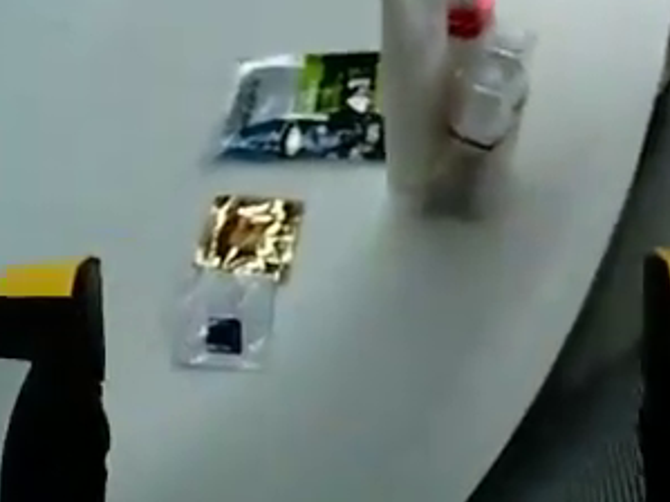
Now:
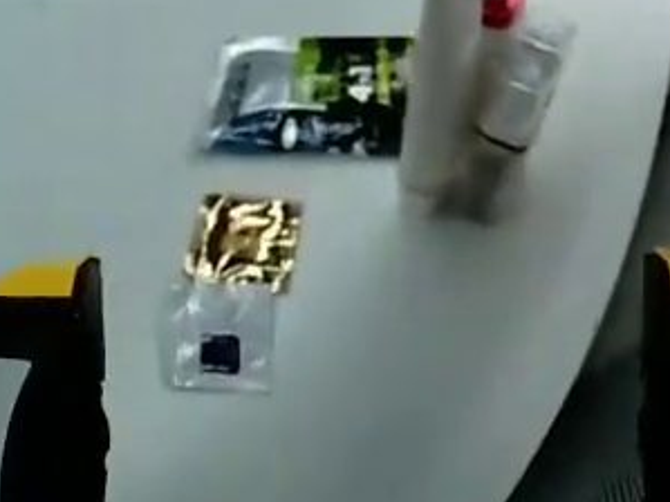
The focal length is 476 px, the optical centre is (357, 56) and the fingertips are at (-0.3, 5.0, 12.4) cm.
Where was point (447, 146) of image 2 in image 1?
[425, 148]
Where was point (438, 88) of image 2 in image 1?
[409, 95]
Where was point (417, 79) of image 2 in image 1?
[388, 87]
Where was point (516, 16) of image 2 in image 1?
[485, 26]
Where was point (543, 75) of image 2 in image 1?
[505, 78]
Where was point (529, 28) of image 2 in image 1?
[497, 36]
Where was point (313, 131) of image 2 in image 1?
[315, 138]
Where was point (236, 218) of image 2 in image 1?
[243, 216]
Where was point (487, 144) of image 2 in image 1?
[460, 144]
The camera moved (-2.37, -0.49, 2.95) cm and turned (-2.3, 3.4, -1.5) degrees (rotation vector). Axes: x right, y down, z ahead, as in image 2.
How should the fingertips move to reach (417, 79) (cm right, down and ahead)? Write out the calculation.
In image 1: (388, 87)
Lens distortion: small
Corrected for the turn = (388, 87) rotated by (2.3, -3.4, 1.5) degrees = (359, 68)
Parallax in x = 359 - 417 = -58 px
Pixels from centre = 359 - 357 = 2 px
Depth = (focal length × move right - pixels from centre × move ahead) / parallax = (476 × (-2.37) - 2 × 2.95) / (-58) = (-1128.12 - 5.9) / (-58) = -1134.02 / (-58) = 19.6 cm
Right of the camera = (x - centre x) × depth / focal length = (417 - 357) × 19.6 / 476 = 2.5 cm
Down from the camera = (y - centre y) × depth / focal length = (79 - 56) × 19.6 / 476 = 0.9 cm
From the fingertips = (right, down, depth) - fingertips = (2.5, 0.9, 19.6) - (-0.3, 5.0, 12.4) = (2.8, -4.1, 7.2) cm
Between the fingers? no
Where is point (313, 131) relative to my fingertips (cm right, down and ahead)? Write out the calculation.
In image 1: (315, 138)
Lens distortion: small
Corrected for the turn = (315, 138) rotated by (2.3, -3.4, 1.5) degrees = (285, 117)
Parallax in x = 285 - 313 = -28 px
Pixels from centre = 285 - 357 = -72 px
Depth = (focal length × move right - pixels from centre × move ahead) / parallax = (476 × (-2.37) - (-72) × 2.95) / (-28) = (-1128.12 - (-212.4)) / (-28) = -915.72 / (-28) = 32.7 cm
Right of the camera = (x - centre x) × depth / focal length = (313 - 357) × 32.7 / 476 = -3.0 cm
Down from the camera = (y - centre y) × depth / focal length = (131 - 56) × 32.7 / 476 = 5.2 cm
From the fingertips = (right, down, depth) - fingertips = (-3.0, 5.2, 32.7) - (-0.3, 5.0, 12.4) = (-2.7, 0.2, 20.3) cm
Between the fingers? no
